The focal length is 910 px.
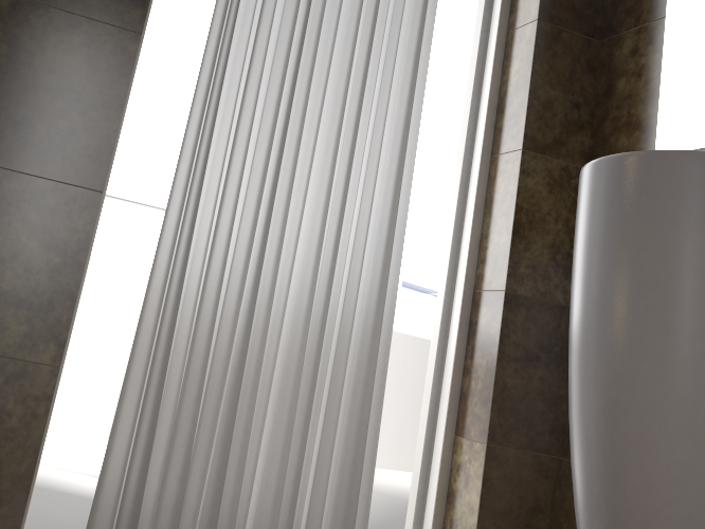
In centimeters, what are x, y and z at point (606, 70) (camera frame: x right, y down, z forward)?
(67, -51, 242)

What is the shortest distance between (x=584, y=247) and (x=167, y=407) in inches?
34.0

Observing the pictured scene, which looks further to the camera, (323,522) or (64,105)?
(323,522)

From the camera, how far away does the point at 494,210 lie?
2396mm

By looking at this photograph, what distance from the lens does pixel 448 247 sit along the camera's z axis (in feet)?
8.11

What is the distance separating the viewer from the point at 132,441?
188 centimetres

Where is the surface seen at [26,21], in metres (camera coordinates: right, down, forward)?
(-0.68, -0.50, 1.81)

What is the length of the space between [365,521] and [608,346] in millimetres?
756

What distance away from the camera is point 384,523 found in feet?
8.19

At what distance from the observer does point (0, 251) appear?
179 cm

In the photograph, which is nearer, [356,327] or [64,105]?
[64,105]

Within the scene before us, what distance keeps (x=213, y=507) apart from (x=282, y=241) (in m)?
0.54

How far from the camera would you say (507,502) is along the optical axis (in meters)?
2.27

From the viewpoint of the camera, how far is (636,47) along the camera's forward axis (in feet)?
7.61

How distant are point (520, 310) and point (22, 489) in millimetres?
1196

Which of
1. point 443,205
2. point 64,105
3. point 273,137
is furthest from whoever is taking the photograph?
point 443,205

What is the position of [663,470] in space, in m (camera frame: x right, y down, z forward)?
(0.47, 0.30, 1.51)

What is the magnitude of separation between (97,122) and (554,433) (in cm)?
131

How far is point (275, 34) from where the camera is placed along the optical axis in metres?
2.04

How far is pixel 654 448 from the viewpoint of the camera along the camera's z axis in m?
1.52

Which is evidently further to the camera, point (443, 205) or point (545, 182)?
point (443, 205)

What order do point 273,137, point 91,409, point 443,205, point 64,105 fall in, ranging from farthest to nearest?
1. point 91,409
2. point 443,205
3. point 273,137
4. point 64,105

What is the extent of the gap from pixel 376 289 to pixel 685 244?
29.1 inches
